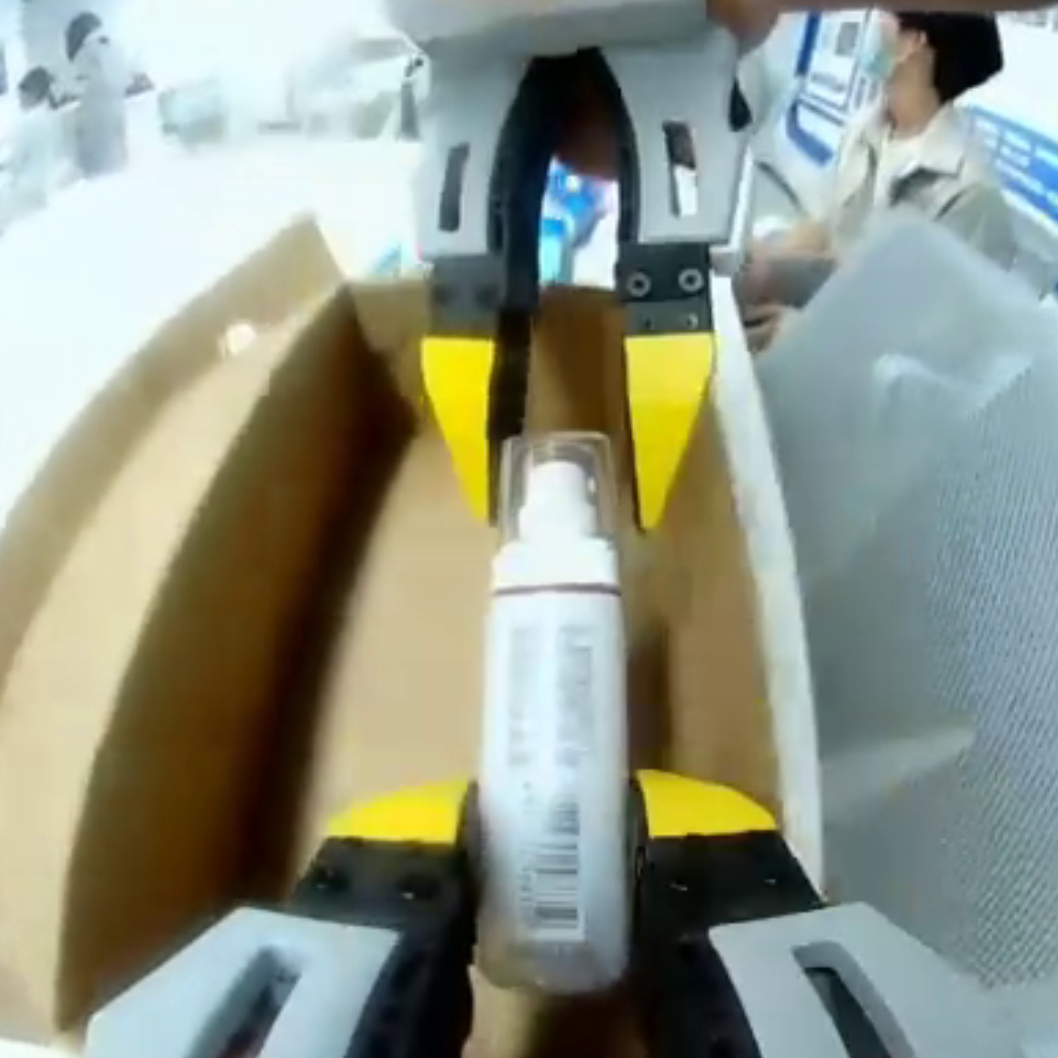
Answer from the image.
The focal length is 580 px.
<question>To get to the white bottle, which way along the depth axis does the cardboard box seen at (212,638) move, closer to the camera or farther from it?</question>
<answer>Closer</answer>
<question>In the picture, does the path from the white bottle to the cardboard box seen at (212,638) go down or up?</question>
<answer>Up</answer>
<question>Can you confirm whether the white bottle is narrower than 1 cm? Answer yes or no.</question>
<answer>No</answer>
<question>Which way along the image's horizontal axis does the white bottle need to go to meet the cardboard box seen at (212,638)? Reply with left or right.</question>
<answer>Left</answer>
